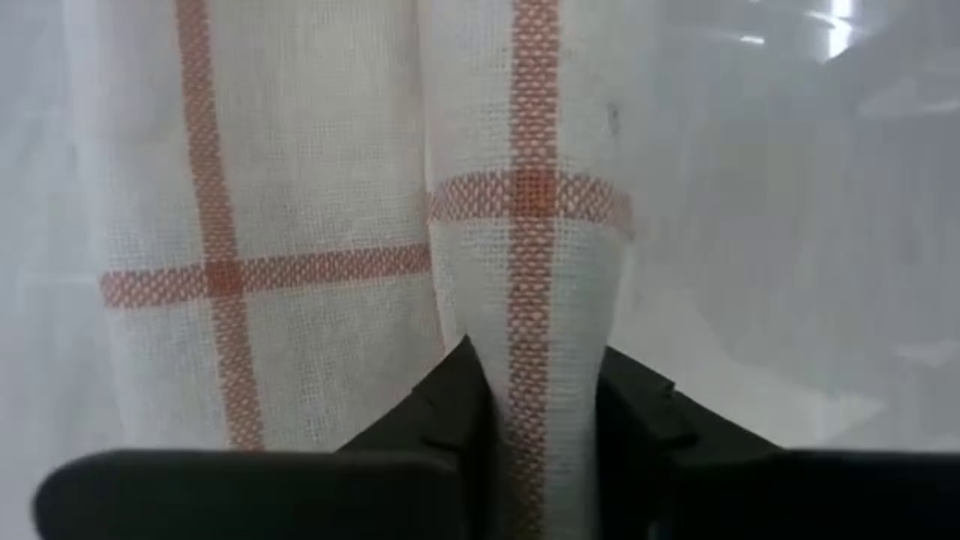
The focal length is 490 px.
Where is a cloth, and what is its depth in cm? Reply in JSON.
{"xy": [354, 155], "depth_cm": 10.9}
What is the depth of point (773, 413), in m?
0.146
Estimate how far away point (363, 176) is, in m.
0.110
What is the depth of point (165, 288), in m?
0.100
